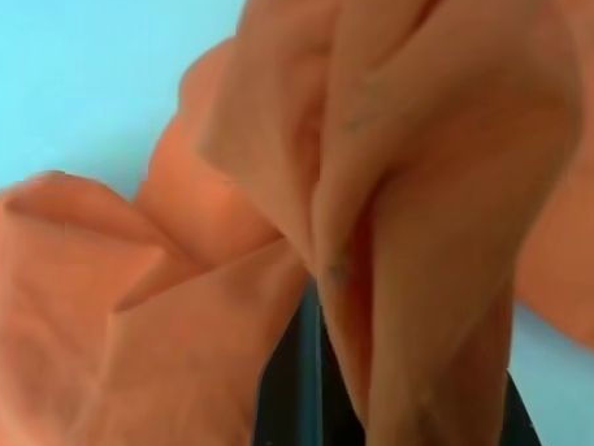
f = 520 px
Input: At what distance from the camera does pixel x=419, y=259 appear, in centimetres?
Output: around 6.7 centimetres
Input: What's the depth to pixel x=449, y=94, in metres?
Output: around 0.068 metres
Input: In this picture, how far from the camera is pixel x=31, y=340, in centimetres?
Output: around 11.6 centimetres
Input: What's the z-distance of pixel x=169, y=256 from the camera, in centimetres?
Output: around 12.3 centimetres
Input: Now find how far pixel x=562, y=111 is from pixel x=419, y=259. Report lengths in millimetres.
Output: around 30 millimetres
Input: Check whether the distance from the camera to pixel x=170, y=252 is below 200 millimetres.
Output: yep
